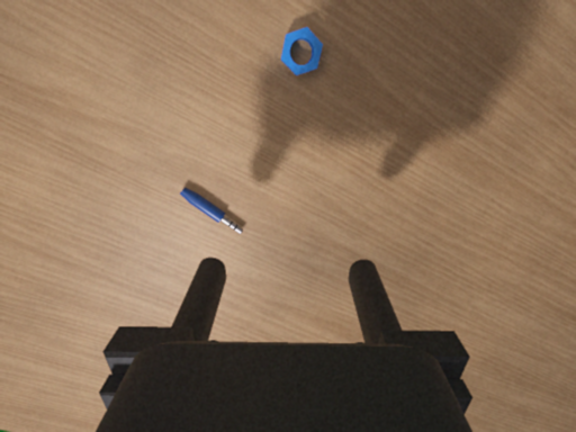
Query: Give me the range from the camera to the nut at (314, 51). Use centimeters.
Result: 12.5 centimeters
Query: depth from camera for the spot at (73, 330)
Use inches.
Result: 7.9 inches
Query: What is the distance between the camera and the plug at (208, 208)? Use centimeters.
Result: 15.7 centimeters
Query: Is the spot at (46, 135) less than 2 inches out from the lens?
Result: no
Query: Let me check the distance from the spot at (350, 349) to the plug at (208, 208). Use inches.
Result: 4.6 inches
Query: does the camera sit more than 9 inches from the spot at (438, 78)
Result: no
